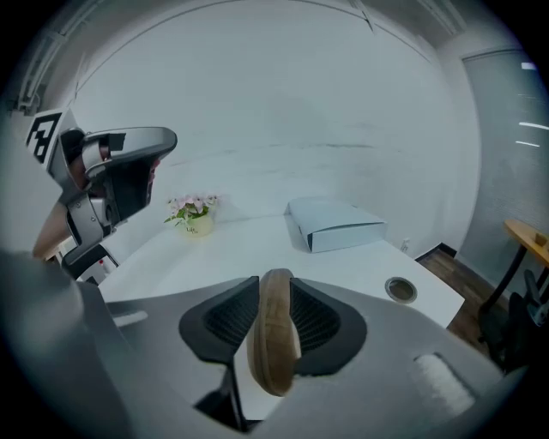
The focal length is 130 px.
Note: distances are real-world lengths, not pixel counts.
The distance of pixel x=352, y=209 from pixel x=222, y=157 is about 53.5 centimeters.
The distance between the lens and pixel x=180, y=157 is 46.7 centimeters.
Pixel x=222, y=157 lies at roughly 49.1 centimeters from the camera.
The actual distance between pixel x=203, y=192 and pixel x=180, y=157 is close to 19.4 centimeters.
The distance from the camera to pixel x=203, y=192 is 53.2 centimeters.
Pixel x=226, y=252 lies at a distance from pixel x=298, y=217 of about 24.3 centimeters.
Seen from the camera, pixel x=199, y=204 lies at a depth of 42.0 centimeters.
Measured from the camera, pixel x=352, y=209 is 39.2 centimeters away.
